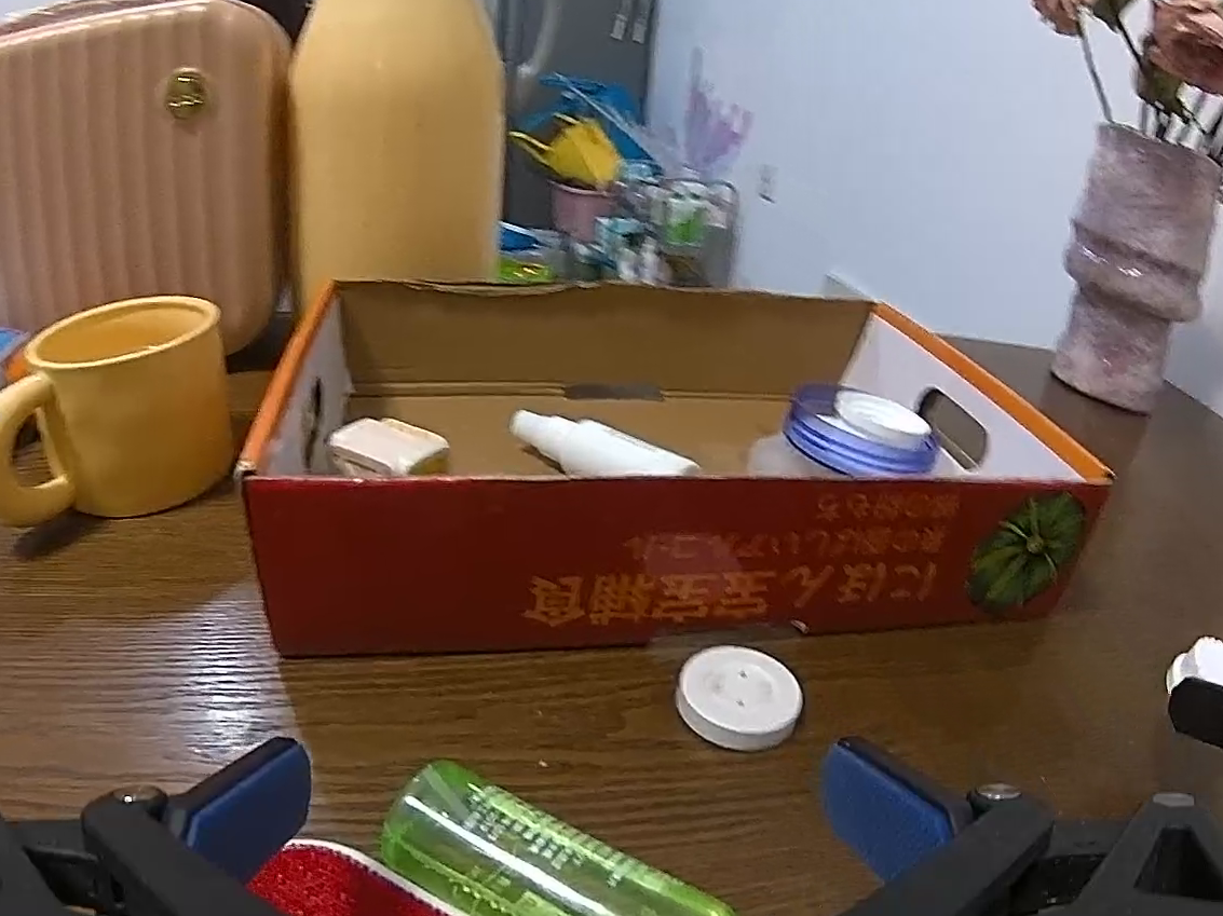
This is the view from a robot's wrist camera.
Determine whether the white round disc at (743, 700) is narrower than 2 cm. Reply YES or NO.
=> NO.
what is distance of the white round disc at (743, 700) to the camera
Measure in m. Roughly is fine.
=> 0.25 m.
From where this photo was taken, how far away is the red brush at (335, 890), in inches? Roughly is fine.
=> 6 in.
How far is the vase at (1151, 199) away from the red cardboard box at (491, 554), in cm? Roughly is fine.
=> 61 cm.
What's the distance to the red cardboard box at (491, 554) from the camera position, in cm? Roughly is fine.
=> 25 cm.
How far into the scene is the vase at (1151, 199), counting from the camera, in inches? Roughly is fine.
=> 19 in.
